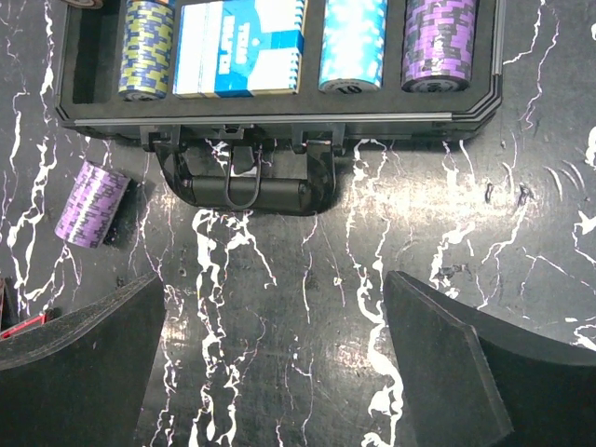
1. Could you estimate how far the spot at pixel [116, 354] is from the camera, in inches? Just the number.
4.0
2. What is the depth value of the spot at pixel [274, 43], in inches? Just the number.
10.4
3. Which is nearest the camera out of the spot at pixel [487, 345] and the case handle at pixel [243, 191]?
spot at pixel [487, 345]
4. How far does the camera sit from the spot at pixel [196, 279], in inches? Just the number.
13.2
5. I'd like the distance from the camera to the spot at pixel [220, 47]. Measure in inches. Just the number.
10.9
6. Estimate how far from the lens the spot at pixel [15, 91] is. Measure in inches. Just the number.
16.1
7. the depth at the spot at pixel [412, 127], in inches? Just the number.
10.2
